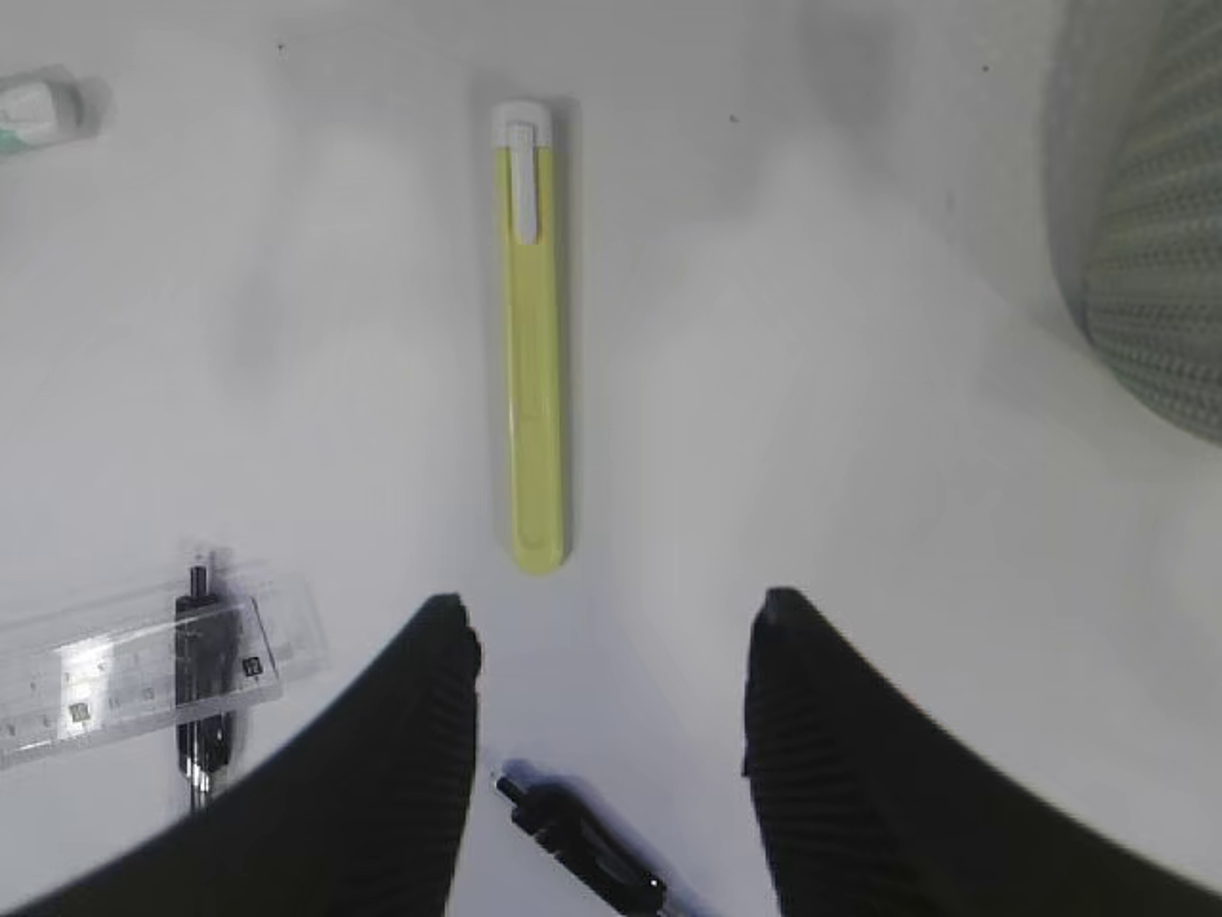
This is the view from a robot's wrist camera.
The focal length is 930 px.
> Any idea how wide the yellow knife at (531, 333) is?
Close to 1.6 cm.
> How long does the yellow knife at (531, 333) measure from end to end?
Best guess, 12.7 cm.
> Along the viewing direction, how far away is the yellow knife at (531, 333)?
Depth: 25.1 cm.
